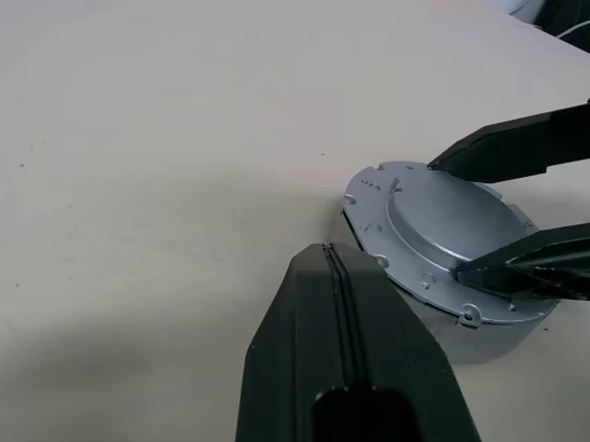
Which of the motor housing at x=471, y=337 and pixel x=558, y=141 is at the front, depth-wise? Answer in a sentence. The nearer one is the motor housing at x=471, y=337.
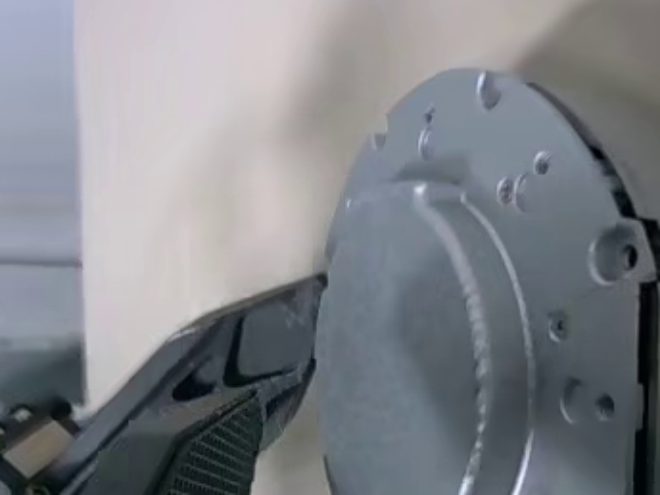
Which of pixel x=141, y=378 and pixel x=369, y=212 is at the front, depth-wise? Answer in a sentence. The nearer one is pixel x=369, y=212.
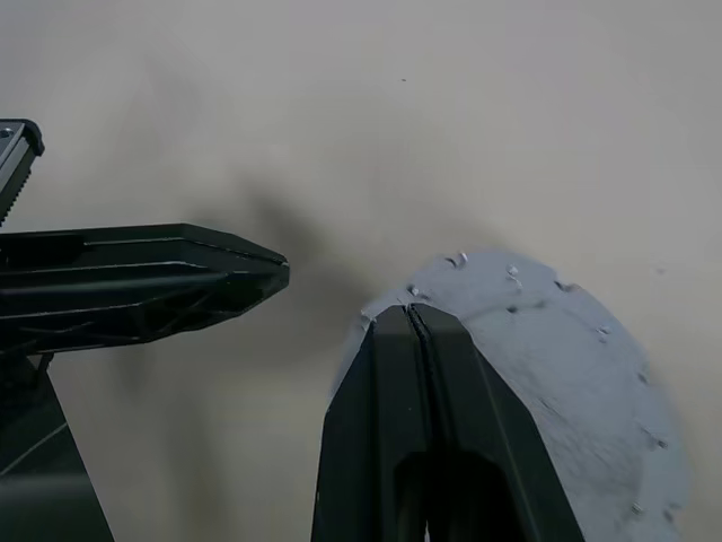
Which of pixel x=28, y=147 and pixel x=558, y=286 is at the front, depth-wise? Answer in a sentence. The nearer one is pixel x=558, y=286.
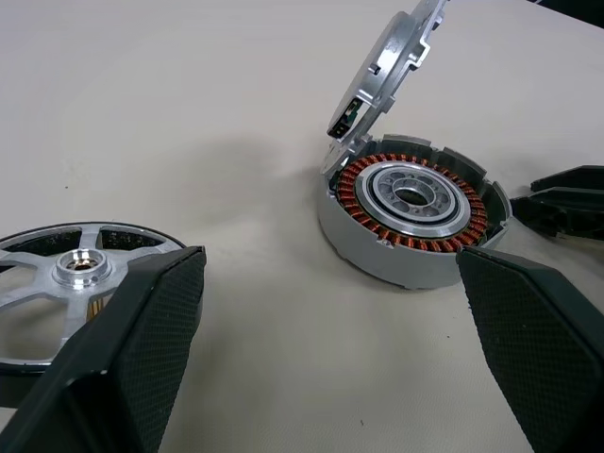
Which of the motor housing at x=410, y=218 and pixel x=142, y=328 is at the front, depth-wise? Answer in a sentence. The nearer one is pixel x=142, y=328.
